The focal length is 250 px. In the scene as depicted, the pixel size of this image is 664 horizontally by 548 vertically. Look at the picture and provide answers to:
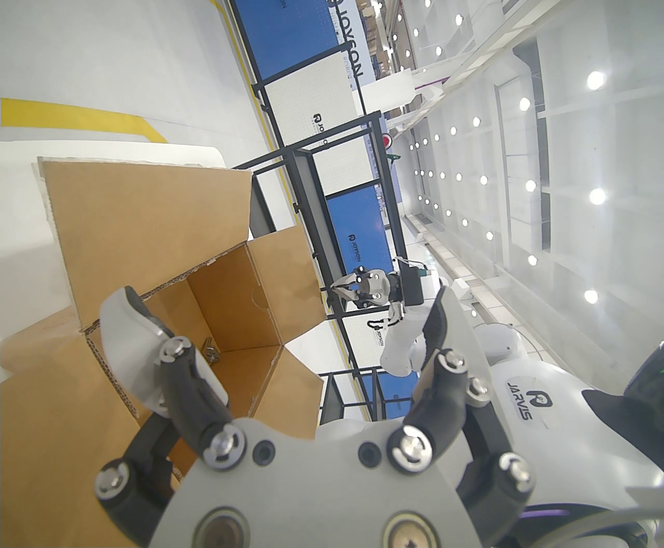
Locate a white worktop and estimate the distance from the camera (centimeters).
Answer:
[104, 151], 38.4 centimeters

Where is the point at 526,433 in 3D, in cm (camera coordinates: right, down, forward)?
(29.5, 21.8, 32.7)

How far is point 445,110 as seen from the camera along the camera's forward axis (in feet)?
16.979

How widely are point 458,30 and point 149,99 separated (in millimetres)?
5059

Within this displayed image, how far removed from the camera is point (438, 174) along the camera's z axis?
5.988m

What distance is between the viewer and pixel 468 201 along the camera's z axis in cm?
552.0

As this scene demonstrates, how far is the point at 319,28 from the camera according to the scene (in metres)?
2.357

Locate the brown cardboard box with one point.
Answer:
(146,218)

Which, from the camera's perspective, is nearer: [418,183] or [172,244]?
[172,244]

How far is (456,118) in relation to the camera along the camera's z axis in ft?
16.274

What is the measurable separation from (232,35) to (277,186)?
1.614 meters

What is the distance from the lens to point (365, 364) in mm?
3632

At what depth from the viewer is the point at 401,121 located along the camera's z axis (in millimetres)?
5276

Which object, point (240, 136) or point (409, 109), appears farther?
point (409, 109)

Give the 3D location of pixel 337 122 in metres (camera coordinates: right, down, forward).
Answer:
(0.224, -1.690, 2.661)

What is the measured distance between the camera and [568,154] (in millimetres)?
3281

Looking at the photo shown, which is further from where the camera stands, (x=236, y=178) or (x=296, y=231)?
(x=296, y=231)

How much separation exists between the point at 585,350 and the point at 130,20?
6291 mm

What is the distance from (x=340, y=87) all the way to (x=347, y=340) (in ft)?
9.863
